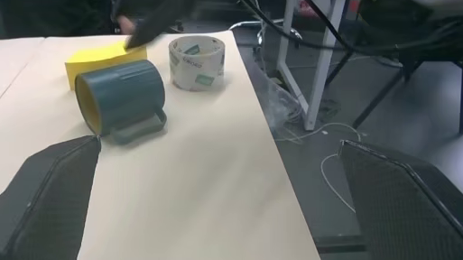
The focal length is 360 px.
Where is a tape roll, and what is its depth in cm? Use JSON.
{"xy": [198, 62], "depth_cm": 55.2}
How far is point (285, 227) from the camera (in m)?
0.353
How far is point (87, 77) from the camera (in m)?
0.443
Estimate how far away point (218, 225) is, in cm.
35.7
